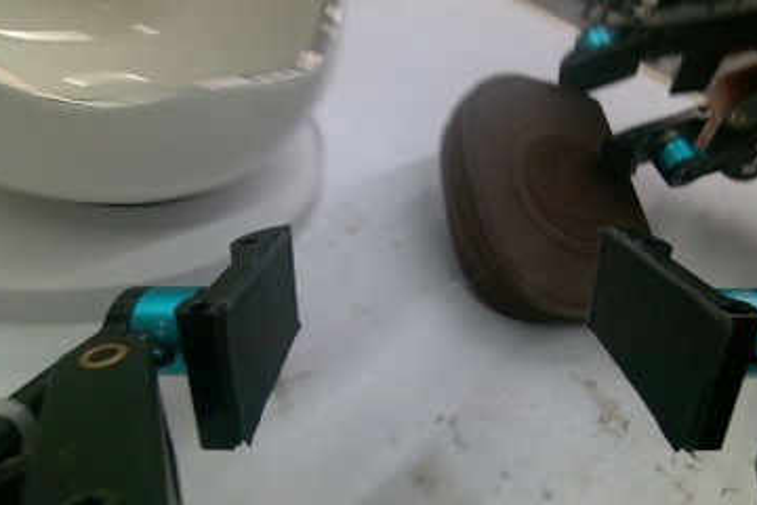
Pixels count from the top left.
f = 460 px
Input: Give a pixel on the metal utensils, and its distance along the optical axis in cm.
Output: I can't tell, because I don't see any metal utensils.
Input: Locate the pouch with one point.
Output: (530, 200)
